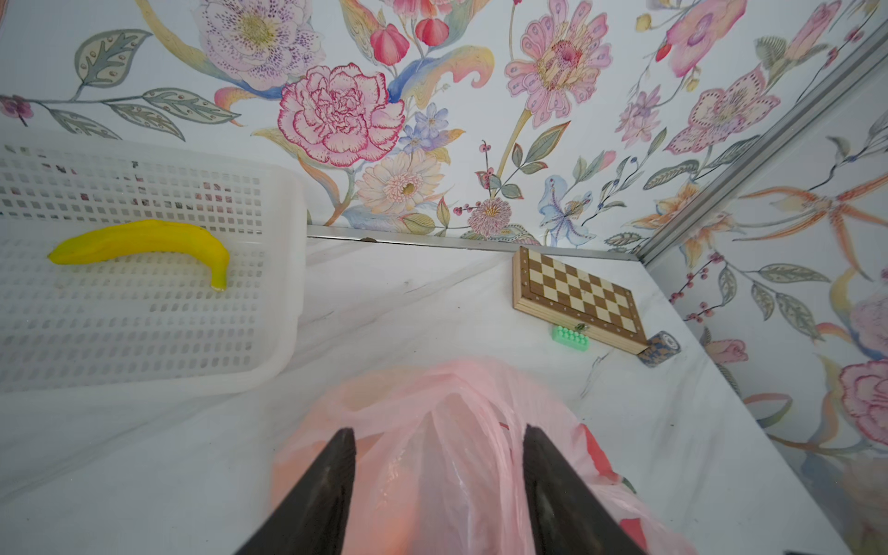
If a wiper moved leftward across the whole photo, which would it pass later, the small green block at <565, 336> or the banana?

the banana

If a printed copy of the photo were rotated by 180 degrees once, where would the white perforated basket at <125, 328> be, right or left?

right

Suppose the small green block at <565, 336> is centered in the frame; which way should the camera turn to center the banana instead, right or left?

left

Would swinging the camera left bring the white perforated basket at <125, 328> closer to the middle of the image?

yes

